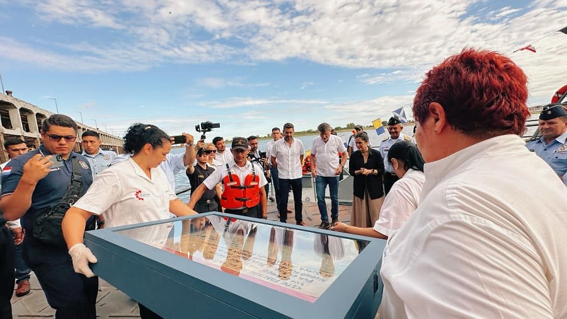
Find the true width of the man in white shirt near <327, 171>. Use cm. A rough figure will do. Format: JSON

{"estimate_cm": 45}

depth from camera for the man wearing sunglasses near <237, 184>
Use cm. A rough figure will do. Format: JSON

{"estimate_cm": 316}

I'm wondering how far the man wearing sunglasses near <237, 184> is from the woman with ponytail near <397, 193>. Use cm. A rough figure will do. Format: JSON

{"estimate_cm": 174}

